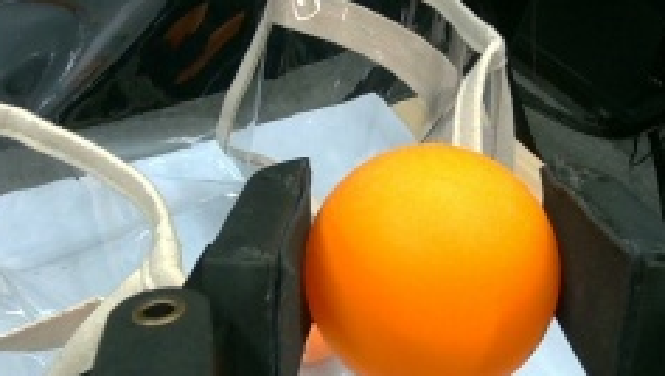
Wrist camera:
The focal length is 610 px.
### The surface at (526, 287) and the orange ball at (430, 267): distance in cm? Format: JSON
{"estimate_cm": 1.4}

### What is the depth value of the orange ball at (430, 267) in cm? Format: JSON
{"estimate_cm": 8.4}

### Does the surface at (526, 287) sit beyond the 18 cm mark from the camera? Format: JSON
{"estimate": false}

